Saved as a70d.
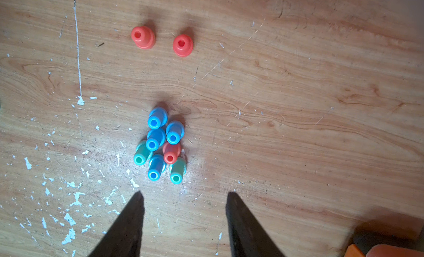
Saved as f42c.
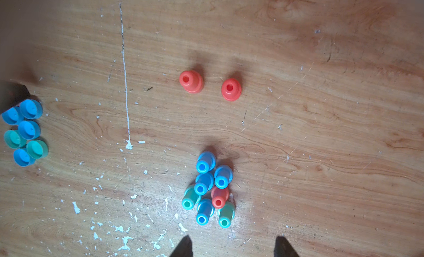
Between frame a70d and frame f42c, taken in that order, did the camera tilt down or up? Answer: up
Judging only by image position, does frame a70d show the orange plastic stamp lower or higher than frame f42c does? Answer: higher
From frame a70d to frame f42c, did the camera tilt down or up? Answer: up
